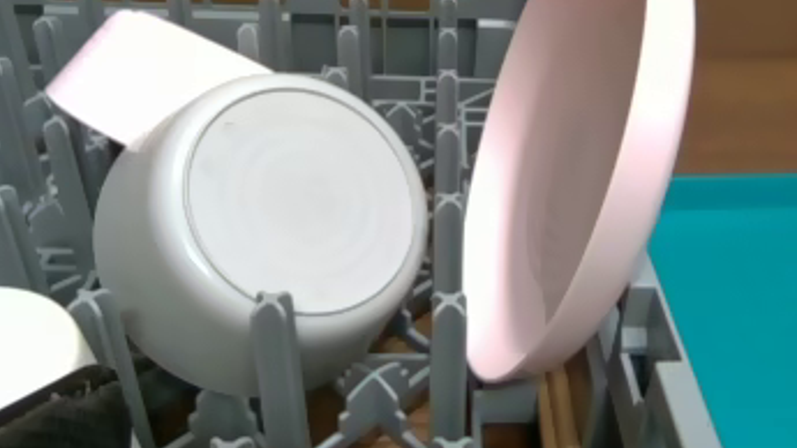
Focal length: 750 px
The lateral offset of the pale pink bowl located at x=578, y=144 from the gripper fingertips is 0.03 meters to the right.
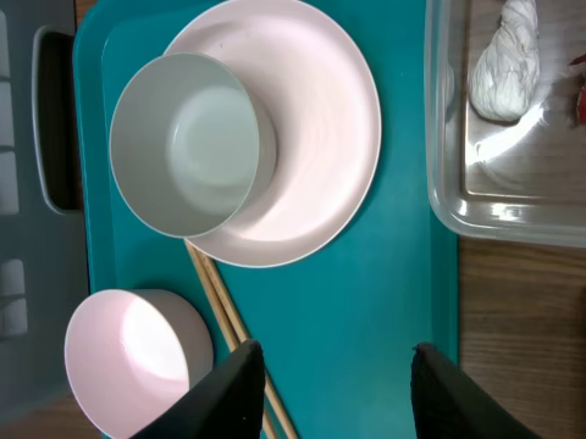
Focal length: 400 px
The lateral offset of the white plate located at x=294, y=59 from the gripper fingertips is 0.03 meters to the left.
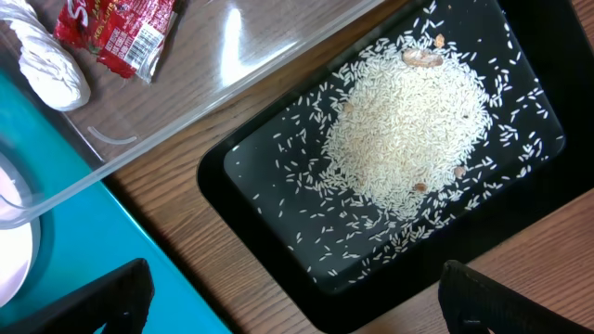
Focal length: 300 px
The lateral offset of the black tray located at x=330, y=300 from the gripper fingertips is 0.03 meters to the right.
